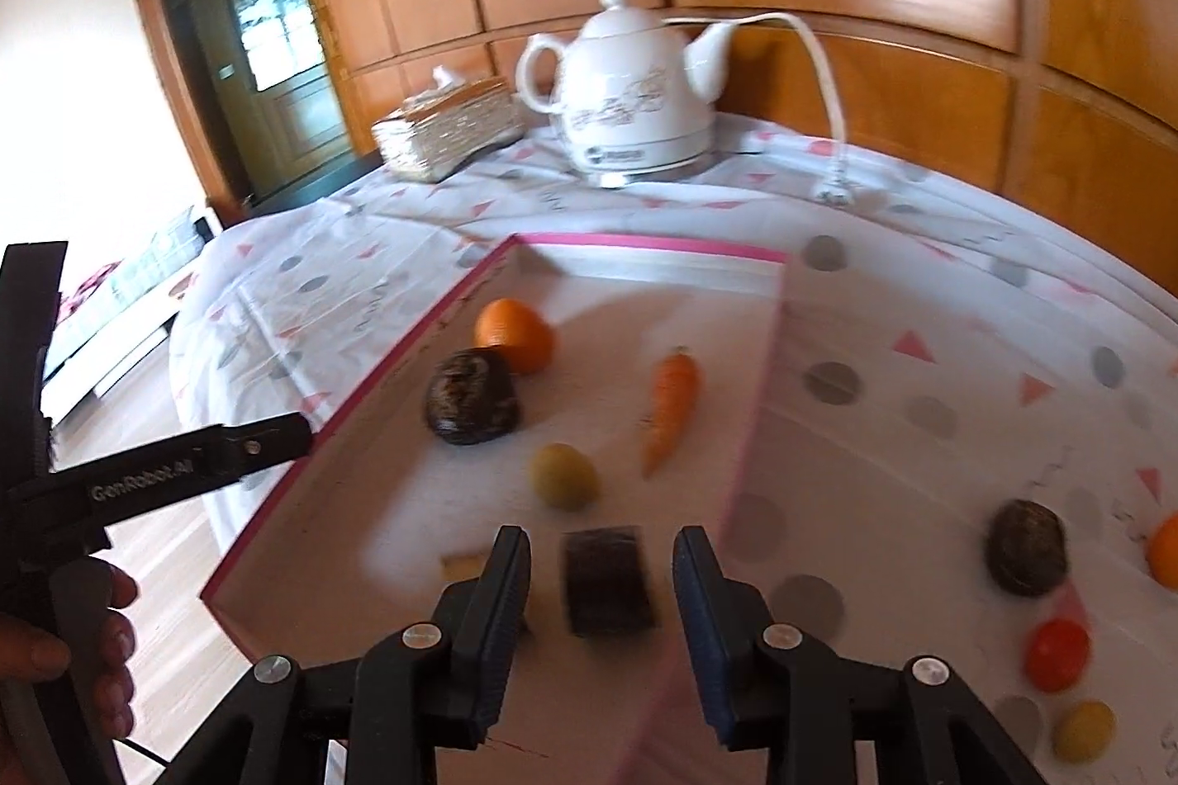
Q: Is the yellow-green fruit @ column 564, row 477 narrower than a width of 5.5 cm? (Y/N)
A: Y
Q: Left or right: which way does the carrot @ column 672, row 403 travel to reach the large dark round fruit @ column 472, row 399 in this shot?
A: left
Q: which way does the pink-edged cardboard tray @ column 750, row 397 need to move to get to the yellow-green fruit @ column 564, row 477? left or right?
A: left
